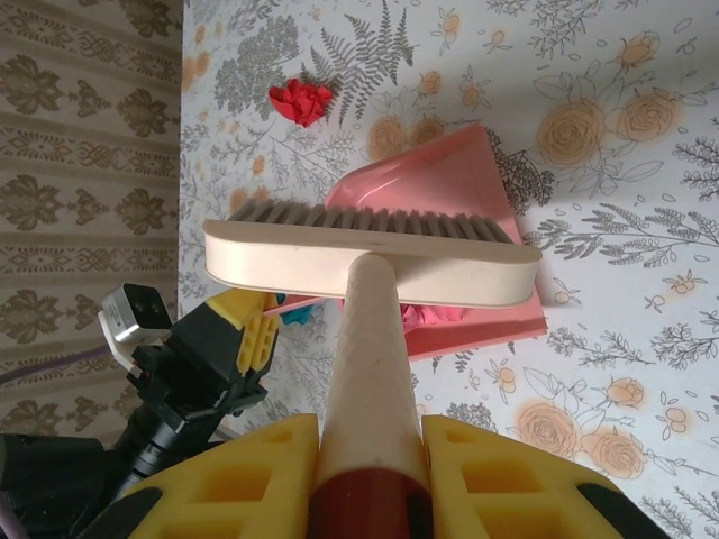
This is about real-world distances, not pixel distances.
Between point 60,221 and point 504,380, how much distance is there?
571 millimetres

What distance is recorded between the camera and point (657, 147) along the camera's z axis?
9.66 inches

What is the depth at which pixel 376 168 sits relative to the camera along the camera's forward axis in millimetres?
306

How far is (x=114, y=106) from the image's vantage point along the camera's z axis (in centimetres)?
60.0

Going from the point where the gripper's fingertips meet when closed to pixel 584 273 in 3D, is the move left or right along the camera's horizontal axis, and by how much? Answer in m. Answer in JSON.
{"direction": "right", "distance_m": 0.137}

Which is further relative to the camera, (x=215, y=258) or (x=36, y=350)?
(x=36, y=350)

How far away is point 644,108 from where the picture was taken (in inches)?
9.80

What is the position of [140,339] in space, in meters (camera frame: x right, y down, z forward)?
(-0.168, 0.053, 0.329)

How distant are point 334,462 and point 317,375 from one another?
1.183 feet

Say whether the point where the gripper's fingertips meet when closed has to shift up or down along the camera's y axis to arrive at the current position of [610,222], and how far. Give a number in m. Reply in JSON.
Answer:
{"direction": "up", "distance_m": 0.063}

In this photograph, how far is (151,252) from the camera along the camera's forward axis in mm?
653

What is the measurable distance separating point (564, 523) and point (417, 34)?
0.36 metres

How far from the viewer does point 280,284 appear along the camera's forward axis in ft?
0.63

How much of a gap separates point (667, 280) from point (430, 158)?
0.16 m

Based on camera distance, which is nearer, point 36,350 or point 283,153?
point 283,153

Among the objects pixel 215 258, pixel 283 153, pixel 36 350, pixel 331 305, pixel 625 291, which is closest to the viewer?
pixel 215 258

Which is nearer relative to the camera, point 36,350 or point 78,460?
point 78,460

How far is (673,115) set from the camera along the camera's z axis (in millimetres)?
240

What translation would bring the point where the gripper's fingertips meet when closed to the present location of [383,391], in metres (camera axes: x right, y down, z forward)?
(0.003, -0.009, 0.004)

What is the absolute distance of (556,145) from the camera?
0.922ft

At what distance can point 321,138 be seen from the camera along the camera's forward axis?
0.42 m

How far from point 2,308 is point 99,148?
23.4 cm

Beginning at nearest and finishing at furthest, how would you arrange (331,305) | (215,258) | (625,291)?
(215,258) → (625,291) → (331,305)

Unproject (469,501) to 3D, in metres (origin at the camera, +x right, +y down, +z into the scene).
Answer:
(0.015, 0.033, 0.062)

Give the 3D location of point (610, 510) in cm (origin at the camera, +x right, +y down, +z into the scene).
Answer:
(3.4, 3.3, 6.0)

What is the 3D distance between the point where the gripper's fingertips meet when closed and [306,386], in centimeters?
36.3

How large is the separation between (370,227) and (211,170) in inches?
15.45
